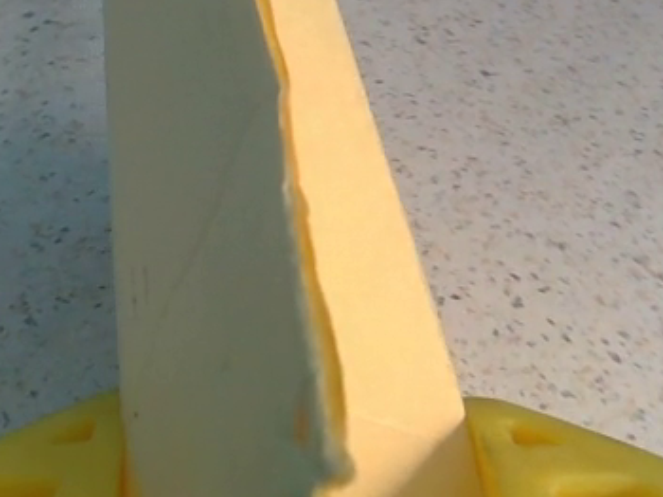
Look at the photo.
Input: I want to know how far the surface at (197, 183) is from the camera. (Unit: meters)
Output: The depth is 0.079 meters.
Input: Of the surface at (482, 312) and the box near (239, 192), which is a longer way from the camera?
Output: Probably the surface at (482, 312).
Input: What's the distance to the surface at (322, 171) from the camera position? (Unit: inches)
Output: Looks like 3.8 inches.
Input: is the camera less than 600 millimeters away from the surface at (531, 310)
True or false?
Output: True
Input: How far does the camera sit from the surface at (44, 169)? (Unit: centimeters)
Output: The surface at (44, 169) sits about 24.8 centimeters away.
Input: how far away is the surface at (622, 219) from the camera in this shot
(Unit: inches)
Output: Close to 11.1 inches.
